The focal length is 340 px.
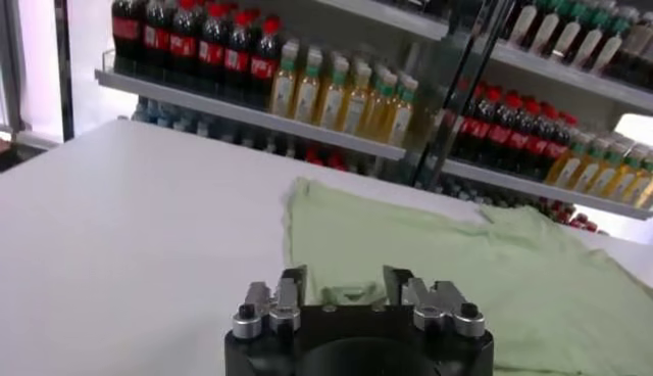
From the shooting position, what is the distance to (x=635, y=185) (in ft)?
3.841

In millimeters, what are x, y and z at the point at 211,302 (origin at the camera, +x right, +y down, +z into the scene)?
(-88, 83, 256)

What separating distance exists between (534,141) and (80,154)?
1.182 m

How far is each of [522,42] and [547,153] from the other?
0.364m

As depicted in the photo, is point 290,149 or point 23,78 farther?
point 23,78

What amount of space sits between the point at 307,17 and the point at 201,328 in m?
1.144

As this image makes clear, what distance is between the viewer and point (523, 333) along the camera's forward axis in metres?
0.325

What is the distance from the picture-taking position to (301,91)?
3.118ft

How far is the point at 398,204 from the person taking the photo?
0.504 m

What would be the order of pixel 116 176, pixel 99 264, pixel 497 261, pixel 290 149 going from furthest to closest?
pixel 290 149
pixel 497 261
pixel 116 176
pixel 99 264

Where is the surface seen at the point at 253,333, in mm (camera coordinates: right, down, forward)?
(-34, 64, 154)

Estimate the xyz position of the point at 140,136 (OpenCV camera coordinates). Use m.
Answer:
(-0.257, -0.078, 0.460)

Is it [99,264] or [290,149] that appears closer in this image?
[99,264]

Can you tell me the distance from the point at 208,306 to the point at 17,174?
0.243 meters

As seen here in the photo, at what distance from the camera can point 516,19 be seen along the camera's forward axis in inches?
37.46

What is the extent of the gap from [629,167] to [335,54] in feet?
3.493

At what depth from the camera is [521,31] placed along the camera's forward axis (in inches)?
37.65

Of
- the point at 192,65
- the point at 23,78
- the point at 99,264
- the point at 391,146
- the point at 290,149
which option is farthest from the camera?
the point at 23,78

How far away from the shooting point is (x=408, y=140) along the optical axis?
3.364 feet

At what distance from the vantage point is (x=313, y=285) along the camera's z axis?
0.302 metres

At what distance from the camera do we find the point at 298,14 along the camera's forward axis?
3.733ft

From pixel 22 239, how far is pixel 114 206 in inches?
2.92

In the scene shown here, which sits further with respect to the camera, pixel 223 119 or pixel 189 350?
pixel 223 119
